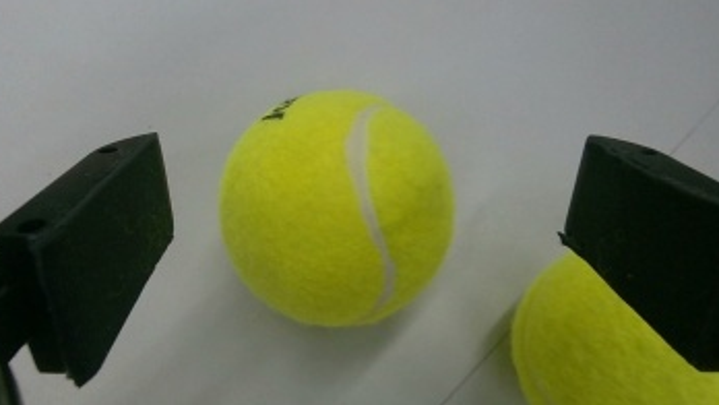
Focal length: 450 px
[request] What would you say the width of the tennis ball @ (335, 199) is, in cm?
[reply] 5.9cm.
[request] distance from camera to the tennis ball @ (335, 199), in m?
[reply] 0.098m.
